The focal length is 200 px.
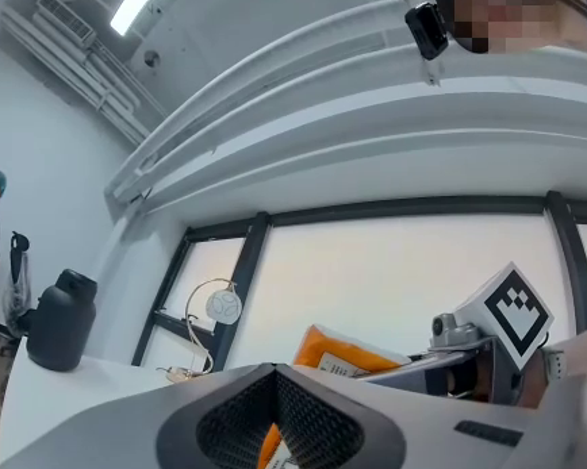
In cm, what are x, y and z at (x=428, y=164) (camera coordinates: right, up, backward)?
(58.0, 31.4, -80.6)

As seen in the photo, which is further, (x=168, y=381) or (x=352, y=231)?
(x=352, y=231)

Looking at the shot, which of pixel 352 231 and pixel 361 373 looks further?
pixel 352 231

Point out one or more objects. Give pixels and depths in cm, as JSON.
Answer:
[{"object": "orange pack", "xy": [346, 352], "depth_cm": 13.2}]

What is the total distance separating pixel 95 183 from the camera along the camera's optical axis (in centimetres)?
184.6

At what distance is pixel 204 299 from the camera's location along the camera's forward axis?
1331 mm

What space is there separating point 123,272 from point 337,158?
2.128m

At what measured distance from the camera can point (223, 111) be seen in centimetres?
210.5

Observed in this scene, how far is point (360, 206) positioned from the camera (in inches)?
44.00

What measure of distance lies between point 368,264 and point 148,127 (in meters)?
2.972

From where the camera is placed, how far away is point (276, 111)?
0.972 meters

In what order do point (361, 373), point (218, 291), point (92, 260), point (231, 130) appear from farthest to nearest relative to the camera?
point (92, 260), point (231, 130), point (218, 291), point (361, 373)

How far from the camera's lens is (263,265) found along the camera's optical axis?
1291 millimetres

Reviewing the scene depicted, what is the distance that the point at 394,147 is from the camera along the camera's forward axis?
0.842m

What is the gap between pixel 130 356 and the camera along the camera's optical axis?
1204 millimetres

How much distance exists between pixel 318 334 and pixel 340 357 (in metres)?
0.024

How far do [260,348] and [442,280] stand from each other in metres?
0.948

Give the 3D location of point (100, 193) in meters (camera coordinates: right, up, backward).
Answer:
(-2.344, 0.587, -1.907)
